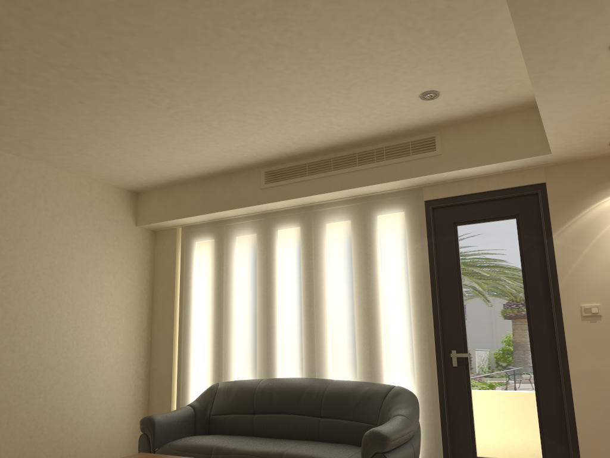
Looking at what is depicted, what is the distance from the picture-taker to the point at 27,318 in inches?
190

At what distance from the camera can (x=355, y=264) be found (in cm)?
499

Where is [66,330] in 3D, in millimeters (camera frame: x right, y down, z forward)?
(-2333, 987, 5166)

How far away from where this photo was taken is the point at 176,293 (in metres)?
6.07

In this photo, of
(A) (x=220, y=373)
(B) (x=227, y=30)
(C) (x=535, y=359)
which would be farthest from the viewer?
(A) (x=220, y=373)

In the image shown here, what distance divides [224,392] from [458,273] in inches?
96.1

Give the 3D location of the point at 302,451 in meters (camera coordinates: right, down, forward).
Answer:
(-0.02, 1.63, 3.88)

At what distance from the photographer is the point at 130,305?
19.4 ft

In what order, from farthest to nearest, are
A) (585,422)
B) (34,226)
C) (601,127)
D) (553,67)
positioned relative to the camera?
(34,226), (585,422), (601,127), (553,67)

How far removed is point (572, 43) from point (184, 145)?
3.27 metres

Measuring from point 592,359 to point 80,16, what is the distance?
4.12 meters

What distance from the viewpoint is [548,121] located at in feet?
11.3

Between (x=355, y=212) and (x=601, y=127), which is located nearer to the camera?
(x=601, y=127)

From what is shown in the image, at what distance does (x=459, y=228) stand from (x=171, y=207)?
3128mm

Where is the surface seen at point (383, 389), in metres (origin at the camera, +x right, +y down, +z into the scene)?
(0.65, 1.33, 4.36)

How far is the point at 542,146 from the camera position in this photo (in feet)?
13.4

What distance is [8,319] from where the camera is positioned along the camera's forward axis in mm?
4675

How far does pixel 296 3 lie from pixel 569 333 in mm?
3115

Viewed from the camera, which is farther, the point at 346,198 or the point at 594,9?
the point at 346,198

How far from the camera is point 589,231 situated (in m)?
4.09

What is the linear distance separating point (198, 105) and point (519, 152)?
8.28 ft

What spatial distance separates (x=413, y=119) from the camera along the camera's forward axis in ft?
14.2

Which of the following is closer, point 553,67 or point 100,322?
point 553,67
